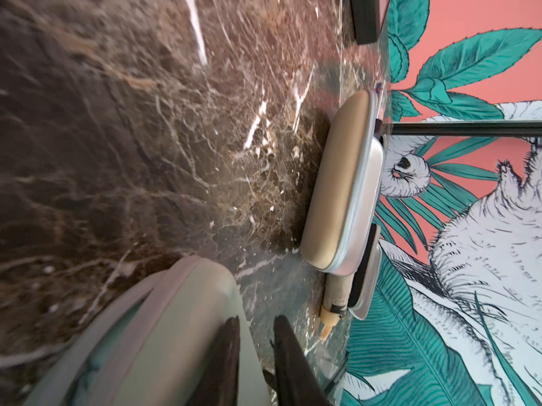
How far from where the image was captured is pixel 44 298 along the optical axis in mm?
75

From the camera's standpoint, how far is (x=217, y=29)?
4.69 inches

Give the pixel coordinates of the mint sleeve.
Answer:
(180, 334)

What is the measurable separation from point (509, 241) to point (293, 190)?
77.0cm

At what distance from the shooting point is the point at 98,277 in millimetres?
88

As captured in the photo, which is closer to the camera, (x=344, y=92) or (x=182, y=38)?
(x=182, y=38)

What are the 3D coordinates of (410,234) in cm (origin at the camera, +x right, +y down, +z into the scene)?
(44.7, 9.3, 77.8)

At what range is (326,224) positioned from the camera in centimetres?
21.9

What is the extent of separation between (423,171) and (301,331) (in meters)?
0.727

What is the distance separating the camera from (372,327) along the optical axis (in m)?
0.756

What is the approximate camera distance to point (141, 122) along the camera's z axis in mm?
93

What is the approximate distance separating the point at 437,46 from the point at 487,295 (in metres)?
0.612

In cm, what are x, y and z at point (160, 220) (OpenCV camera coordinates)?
(-5.5, 0.8, 10.8)

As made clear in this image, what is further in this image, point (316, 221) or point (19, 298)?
point (316, 221)

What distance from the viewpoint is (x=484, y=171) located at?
29.01 inches

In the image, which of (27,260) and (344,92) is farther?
(344,92)

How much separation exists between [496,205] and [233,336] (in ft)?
2.963

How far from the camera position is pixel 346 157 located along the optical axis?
223 mm
